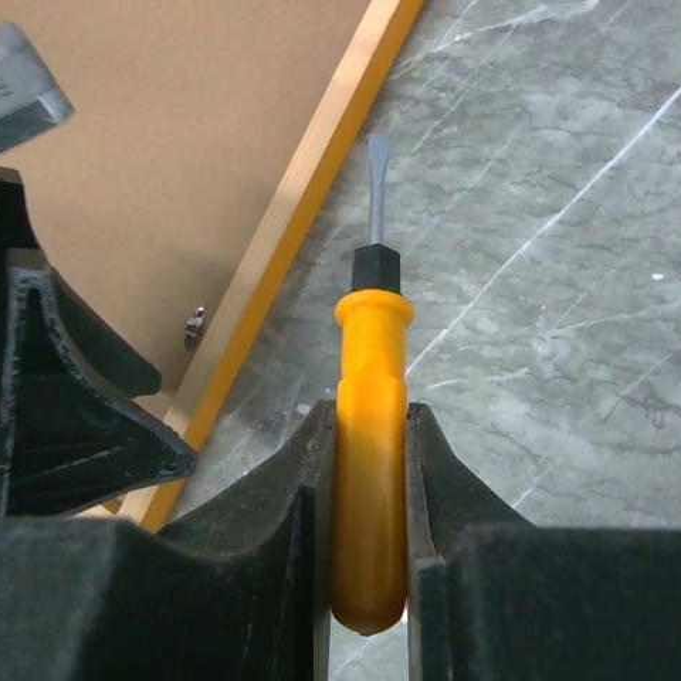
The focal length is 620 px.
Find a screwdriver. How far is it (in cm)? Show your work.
Location: (373, 312)
Edge pixels: (339, 383), (405, 385)
Apparent span = √((405 − 339)² + (385 − 383)²) = 66 px
Actual span ≈ 1.4 cm
Distance = focal length × actual span ÷ apparent span = 620 × 1.4 ÷ 66 = 13.2 cm
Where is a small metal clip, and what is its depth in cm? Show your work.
Location: (195, 327)
Edge pixels: (189, 350), (200, 305)
Apparent span = √((200 − 189)² + (350 − 305)²) = 46 px
Actual span ≈ 2.3 cm
Distance = focal length × actual span ÷ apparent span = 620 × 2.3 ÷ 46 = 31.0 cm
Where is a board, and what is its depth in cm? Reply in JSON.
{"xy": [223, 91], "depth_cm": 32.5}
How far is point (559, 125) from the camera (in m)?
0.275
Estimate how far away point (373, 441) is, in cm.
12.5
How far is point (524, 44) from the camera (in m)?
0.284
